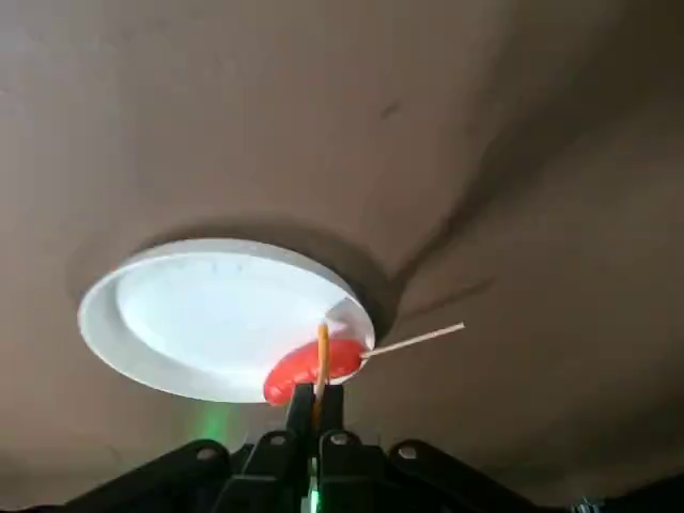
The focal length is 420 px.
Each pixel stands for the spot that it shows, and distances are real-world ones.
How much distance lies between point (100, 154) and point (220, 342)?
6.13 inches

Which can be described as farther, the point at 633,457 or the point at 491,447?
the point at 633,457

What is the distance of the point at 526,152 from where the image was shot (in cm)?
19.4

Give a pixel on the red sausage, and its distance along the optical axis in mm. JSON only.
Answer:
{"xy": [309, 370], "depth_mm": 271}

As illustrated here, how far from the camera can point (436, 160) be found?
19.5cm

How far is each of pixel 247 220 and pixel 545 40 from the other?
15.5cm

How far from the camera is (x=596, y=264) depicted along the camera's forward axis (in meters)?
0.26

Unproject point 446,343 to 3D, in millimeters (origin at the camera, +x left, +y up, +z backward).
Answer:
(-80, -67, -322)

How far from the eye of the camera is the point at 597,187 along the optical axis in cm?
21.2

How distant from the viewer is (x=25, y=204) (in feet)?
0.67

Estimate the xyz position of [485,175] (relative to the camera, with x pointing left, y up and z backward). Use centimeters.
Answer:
(-7.0, 4.1, -20.3)

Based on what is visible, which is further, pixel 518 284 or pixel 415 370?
pixel 415 370

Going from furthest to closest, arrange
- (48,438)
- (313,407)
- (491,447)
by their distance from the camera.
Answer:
(491,447) > (48,438) > (313,407)

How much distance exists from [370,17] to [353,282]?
0.15 meters

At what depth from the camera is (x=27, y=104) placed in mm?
166

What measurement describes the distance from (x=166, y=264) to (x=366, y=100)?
14.2cm

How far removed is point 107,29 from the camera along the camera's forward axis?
14.7 centimetres

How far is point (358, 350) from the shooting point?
11.19 inches
